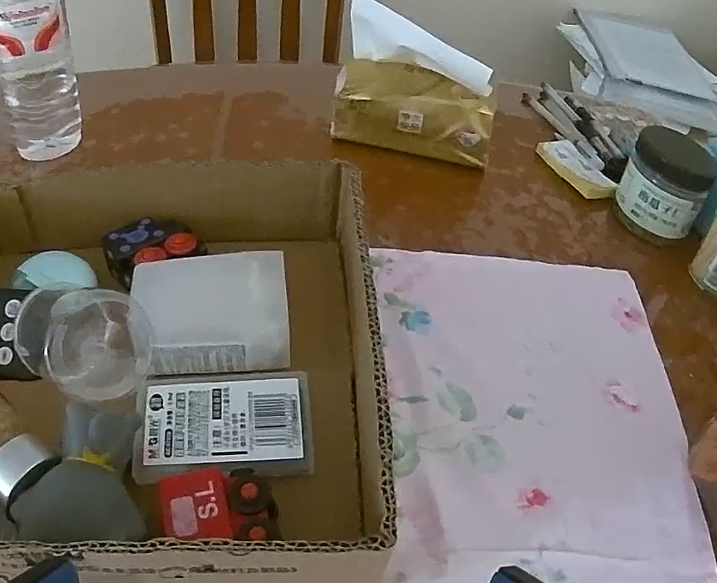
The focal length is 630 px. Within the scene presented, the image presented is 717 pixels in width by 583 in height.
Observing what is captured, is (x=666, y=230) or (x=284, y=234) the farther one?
(x=666, y=230)

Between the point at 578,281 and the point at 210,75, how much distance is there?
0.406 metres

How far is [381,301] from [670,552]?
0.756 ft

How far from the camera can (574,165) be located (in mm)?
537

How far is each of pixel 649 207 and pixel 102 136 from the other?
461mm

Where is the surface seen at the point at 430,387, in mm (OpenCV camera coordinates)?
(41, 54, 359)

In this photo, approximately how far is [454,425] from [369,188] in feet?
0.714

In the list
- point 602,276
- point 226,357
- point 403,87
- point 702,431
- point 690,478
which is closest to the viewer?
point 226,357

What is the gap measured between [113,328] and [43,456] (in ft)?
0.217

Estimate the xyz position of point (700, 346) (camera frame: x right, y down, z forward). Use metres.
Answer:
(0.249, 0.028, 0.415)

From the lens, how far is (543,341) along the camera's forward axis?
15.54 inches

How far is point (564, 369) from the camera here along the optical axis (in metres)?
0.380

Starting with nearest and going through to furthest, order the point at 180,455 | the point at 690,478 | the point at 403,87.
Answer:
the point at 180,455 → the point at 690,478 → the point at 403,87

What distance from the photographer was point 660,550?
299 millimetres

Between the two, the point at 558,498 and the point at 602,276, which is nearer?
the point at 558,498

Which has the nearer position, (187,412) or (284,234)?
(187,412)

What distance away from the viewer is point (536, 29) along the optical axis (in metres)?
1.258

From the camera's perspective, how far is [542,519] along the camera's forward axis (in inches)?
12.07

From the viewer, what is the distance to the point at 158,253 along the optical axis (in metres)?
0.356

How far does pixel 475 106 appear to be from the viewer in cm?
48.9

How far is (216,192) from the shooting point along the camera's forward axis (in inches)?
15.22

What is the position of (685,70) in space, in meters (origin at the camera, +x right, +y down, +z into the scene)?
(0.631, -0.452, 1.062)

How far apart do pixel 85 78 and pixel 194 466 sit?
0.496 metres
